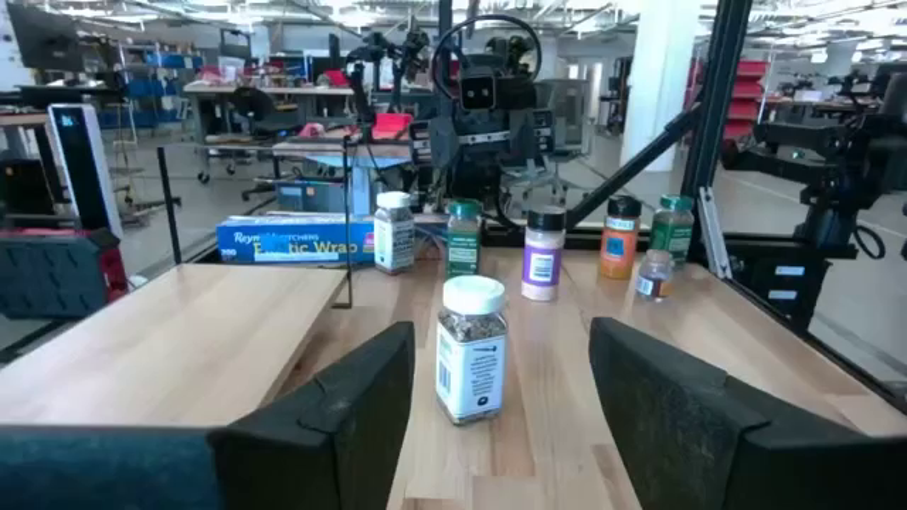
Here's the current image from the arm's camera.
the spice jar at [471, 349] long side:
4.4 inches.
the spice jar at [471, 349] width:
2.1 inches.
